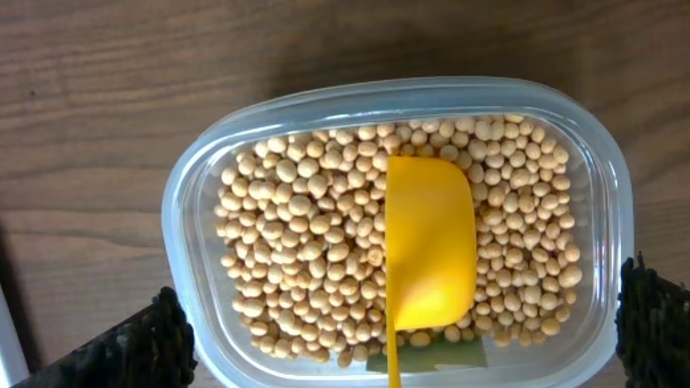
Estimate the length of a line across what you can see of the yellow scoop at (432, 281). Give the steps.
Actual span: about 3.2 cm
Edge pixels: (386, 281), (475, 281)
Apparent span = 475 - 386 = 89 px
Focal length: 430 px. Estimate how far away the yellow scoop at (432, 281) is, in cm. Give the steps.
Depth = focal length * actual span / apparent span = 430 * 3.2 / 89 = 15.5 cm
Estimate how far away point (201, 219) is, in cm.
15.8
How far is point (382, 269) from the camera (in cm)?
17.2
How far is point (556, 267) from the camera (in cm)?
16.6
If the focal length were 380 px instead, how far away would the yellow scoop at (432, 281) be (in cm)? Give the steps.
Depth = focal length * actual span / apparent span = 380 * 3.2 / 89 = 13.7 cm
